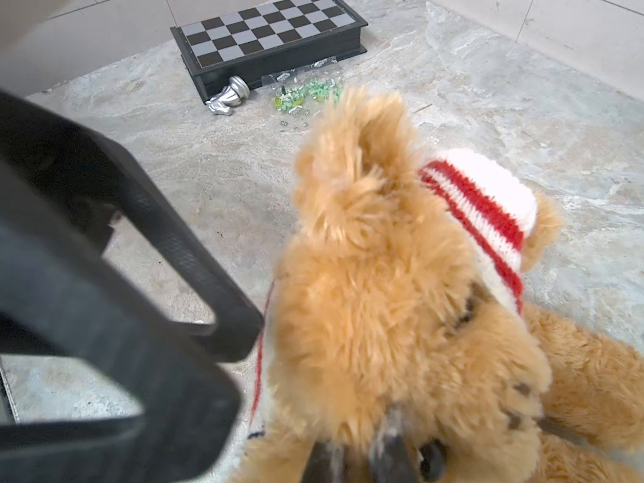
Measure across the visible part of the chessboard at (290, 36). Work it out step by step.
True size ≈ 24.9 cm
Endpoints: (186, 65), (361, 18)
Size in pixels = √((361 - 186)² + (65 - 18)²) = 181 px
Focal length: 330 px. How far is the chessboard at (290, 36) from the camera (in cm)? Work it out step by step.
Depth = focal length × true size / size in pixels = 330 × 24.9 / 181 = 45.4 cm
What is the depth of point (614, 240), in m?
0.324
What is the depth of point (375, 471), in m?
0.067
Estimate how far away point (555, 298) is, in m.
0.290
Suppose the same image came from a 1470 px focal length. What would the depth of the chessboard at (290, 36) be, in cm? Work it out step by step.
Depth = focal length × true size / size in pixels = 1470 × 24.9 / 181 = 202.2 cm
